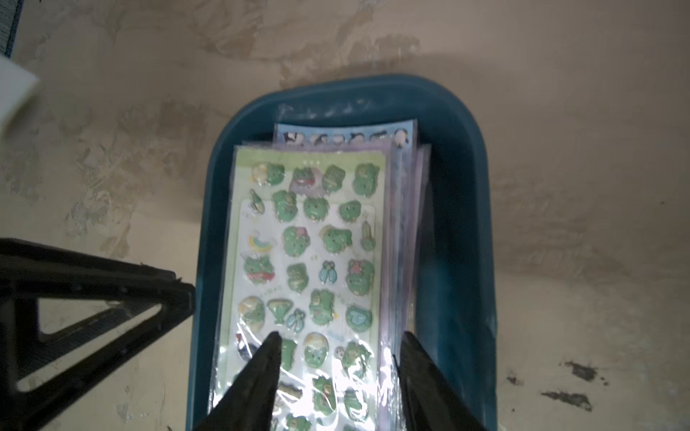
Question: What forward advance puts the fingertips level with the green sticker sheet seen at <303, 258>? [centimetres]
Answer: approximately 6.5 centimetres

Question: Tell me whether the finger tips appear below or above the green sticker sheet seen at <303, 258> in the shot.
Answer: below

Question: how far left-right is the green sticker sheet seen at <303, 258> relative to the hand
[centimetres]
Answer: 2.5 centimetres left

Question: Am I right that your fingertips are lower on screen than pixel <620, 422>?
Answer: no

